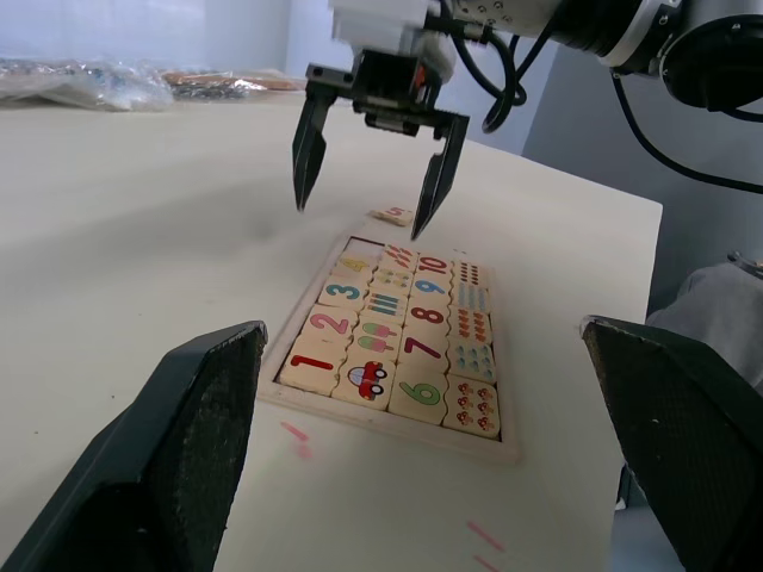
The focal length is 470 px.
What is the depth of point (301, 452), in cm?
19.5
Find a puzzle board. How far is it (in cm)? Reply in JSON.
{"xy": [383, 348], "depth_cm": 26.2}
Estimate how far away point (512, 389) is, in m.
0.261
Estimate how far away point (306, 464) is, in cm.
19.1
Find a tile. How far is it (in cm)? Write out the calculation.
Pixel: (420, 390)
Endpoints: (393, 388), (444, 400)
Size in pixels = √((444 - 393)² + (400 - 388)²) = 52 px
Actual size ≈ 2.7 cm
Depth = focal length · actual size / size in pixels = 470 · 2.7 / 52 = 24.4 cm
